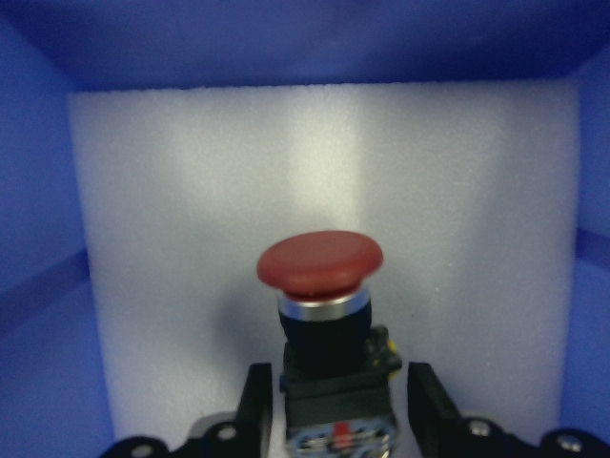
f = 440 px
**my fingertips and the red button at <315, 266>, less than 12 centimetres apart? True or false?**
true

